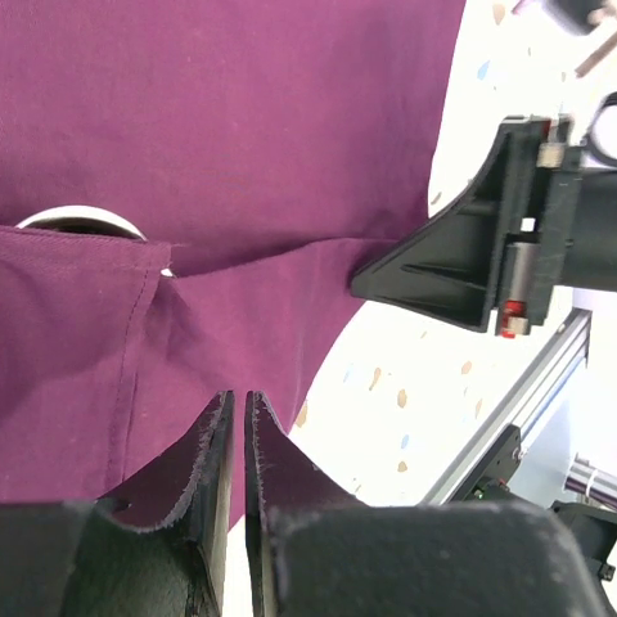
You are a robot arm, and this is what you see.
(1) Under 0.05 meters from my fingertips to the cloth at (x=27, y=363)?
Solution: nope
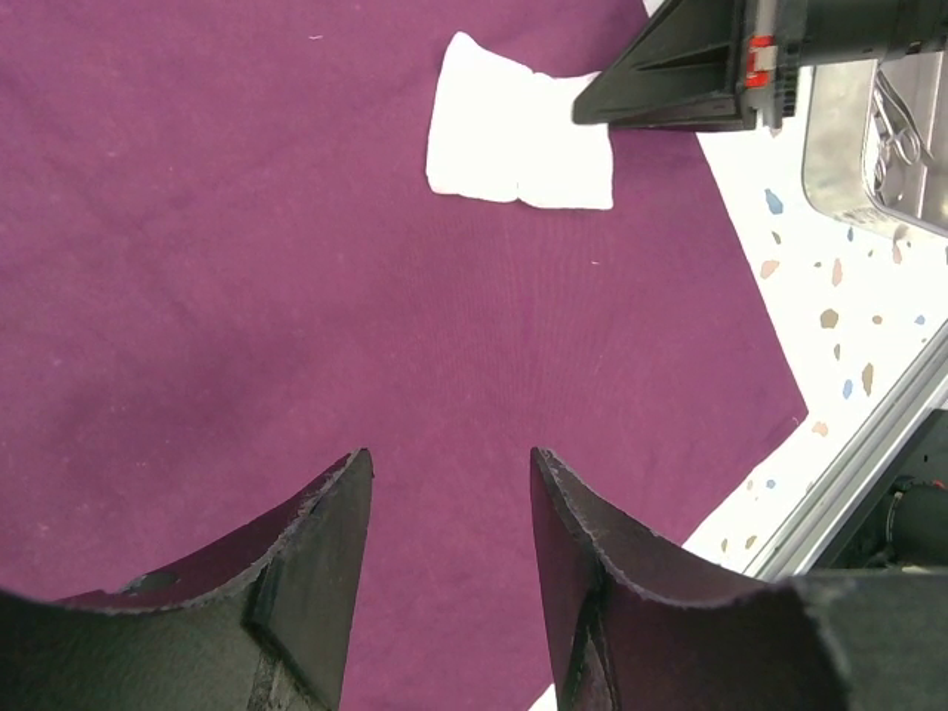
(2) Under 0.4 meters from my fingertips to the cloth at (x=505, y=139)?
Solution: yep
